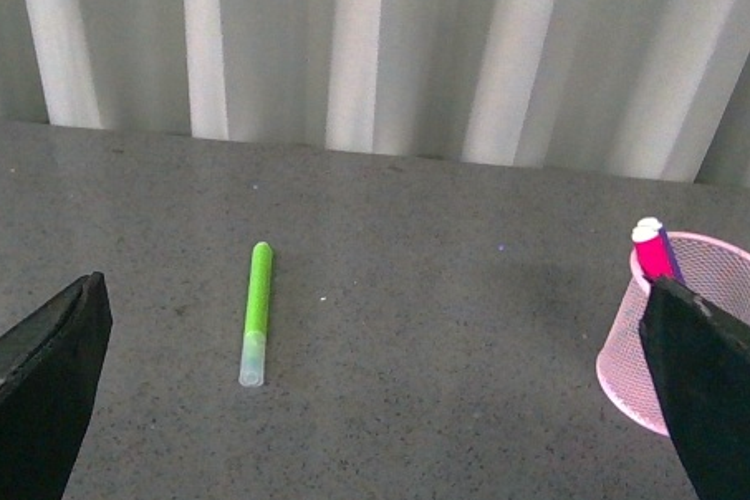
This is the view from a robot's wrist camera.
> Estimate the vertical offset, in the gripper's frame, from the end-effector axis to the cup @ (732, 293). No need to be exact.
Down: 0.21 meters.
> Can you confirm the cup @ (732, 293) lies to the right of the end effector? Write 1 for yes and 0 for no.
1
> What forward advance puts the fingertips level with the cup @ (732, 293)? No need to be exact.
0.24 meters.
